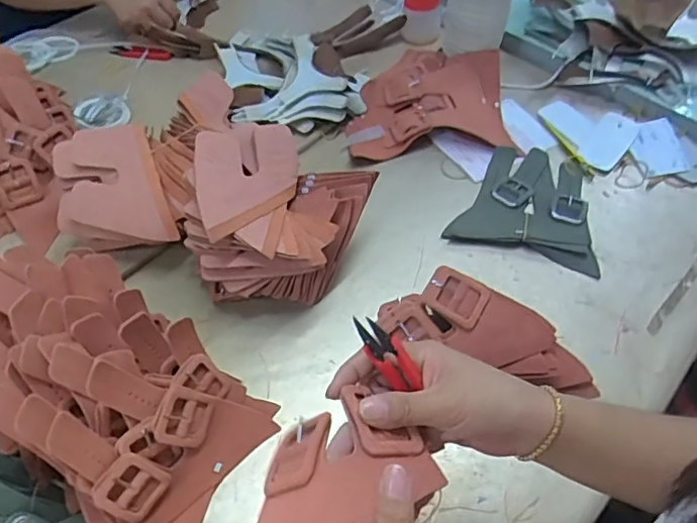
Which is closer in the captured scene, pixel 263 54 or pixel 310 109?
pixel 310 109

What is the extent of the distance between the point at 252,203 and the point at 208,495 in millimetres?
281

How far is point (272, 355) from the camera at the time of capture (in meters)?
0.601

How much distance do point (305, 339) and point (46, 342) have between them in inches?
9.80

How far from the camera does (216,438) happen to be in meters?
0.522

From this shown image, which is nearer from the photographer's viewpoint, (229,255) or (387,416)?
(387,416)

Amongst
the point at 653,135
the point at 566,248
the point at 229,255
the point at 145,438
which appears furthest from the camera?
the point at 653,135

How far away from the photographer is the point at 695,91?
0.807 meters

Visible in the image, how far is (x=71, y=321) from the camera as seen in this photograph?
1.614 ft

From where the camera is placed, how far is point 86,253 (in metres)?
0.539

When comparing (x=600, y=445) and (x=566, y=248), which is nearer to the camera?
(x=600, y=445)

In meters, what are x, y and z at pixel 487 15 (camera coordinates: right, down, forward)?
(0.195, -0.346, 0.806)

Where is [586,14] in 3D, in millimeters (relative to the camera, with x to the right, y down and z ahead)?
(352, -366, 849)

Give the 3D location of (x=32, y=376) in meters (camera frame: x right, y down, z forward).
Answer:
(-0.258, 0.094, 0.469)

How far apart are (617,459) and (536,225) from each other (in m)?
0.350

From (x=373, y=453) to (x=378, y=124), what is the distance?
22.06 inches

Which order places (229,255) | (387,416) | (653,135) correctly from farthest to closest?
(653,135)
(229,255)
(387,416)

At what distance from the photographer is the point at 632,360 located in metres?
0.592

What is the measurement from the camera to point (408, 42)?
2.962 ft

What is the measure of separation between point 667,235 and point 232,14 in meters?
0.757

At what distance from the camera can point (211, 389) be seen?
52.6 centimetres

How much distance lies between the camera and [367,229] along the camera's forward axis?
68.6 centimetres

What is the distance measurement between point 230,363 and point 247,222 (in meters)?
0.149
